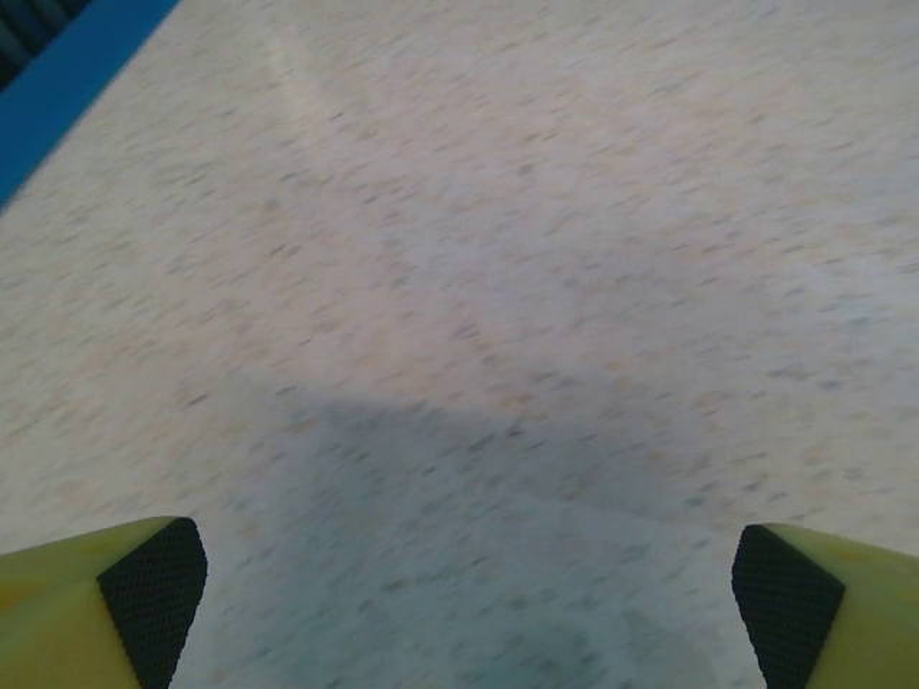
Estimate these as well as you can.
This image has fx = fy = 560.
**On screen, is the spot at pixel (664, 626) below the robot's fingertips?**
Yes.

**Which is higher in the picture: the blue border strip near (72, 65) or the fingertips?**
In the picture, the blue border strip near (72, 65) appears higher than the fingertips.

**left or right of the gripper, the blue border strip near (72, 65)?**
Left, I think.

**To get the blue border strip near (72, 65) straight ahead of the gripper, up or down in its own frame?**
You'd move up.

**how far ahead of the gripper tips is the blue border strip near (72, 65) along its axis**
Something like 10.9 in.

